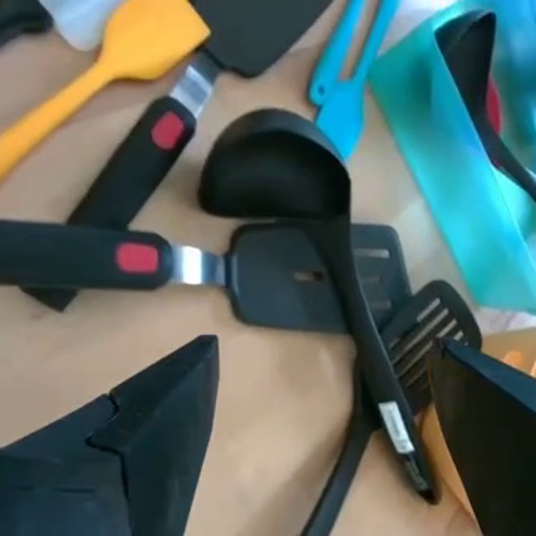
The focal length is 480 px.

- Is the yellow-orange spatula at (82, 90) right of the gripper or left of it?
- left
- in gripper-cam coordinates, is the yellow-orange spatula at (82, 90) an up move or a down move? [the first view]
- up
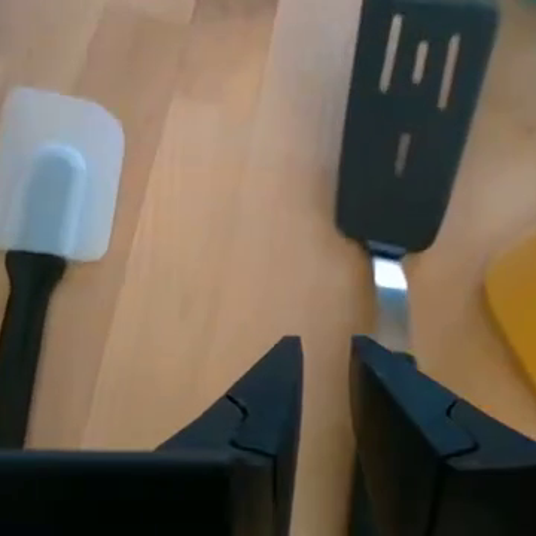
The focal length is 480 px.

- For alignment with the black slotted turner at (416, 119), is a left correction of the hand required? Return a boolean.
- false
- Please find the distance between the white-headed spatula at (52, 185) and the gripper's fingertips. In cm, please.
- 18.4 cm
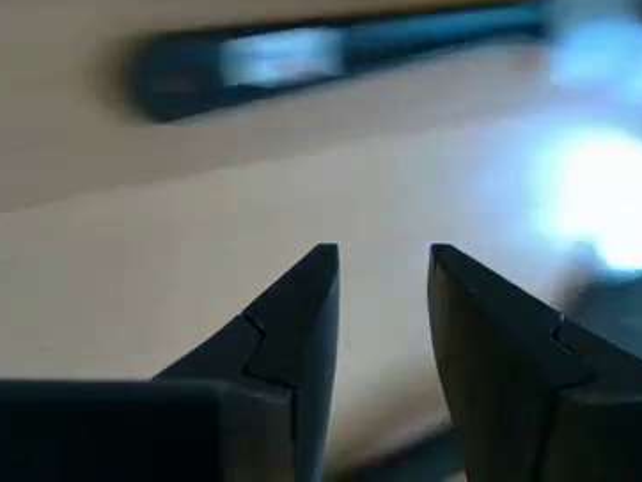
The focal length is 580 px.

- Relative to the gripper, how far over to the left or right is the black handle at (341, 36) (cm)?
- 0.6 cm to the left
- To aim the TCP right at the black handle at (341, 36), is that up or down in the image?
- up
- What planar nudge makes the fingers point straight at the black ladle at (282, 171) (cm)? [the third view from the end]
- 0.9 cm to the left, 1.8 cm up
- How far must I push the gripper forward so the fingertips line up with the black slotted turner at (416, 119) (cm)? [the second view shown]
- 18.7 cm
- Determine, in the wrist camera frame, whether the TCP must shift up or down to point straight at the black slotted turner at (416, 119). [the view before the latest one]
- up
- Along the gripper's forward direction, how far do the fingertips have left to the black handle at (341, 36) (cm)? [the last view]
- 8.2 cm
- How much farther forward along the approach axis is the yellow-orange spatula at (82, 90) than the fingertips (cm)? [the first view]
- 15.6 cm
